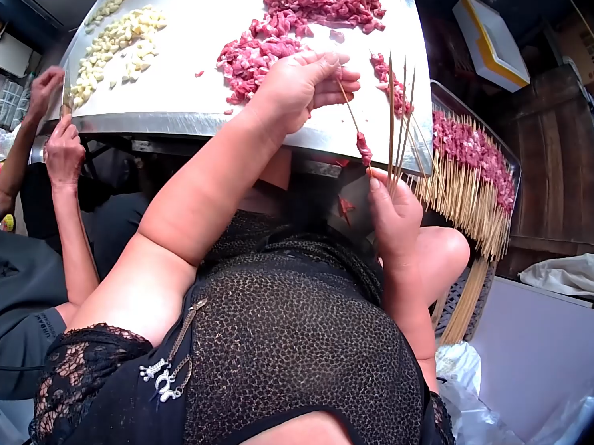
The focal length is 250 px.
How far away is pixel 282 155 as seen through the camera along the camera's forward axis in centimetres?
41.0

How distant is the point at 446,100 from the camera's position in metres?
0.626

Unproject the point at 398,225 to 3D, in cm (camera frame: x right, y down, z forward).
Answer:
(12.4, 0.4, 28.2)

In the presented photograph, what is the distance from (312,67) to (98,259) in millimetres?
459

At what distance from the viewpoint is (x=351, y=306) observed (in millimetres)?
256

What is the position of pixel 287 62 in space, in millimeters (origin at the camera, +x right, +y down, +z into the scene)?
(-7, -174, 227)

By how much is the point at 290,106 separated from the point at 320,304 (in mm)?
203

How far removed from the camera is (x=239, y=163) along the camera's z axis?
9.69 inches

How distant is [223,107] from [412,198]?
0.972ft

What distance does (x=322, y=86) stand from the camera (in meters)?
0.264

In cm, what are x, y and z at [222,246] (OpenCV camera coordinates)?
(-12.2, 4.0, 39.3)

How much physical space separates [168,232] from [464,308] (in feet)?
2.795

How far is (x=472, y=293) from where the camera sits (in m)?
0.640

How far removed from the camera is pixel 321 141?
1.100ft

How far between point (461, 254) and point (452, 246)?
31 mm

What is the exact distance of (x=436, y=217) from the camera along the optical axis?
542 mm

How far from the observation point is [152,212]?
0.243 m
